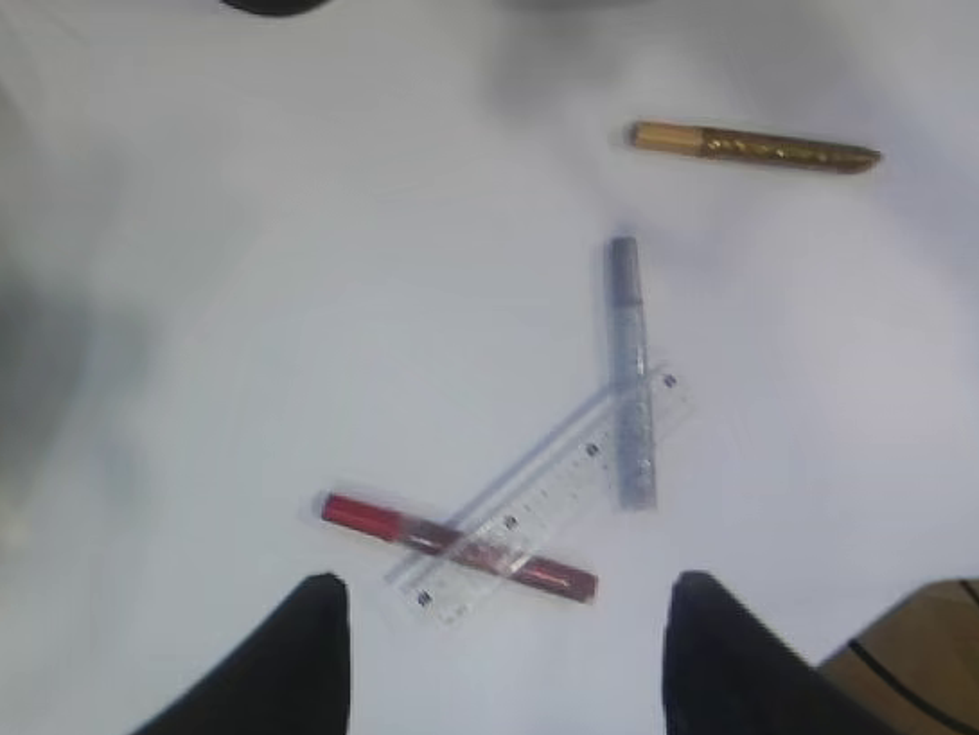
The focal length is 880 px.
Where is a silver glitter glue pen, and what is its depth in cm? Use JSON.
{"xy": [626, 304], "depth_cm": 40.8}
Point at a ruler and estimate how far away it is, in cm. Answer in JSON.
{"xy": [570, 471], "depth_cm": 41.0}
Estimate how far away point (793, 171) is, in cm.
44.5
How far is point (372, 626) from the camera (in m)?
0.39
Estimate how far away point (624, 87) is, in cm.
42.8
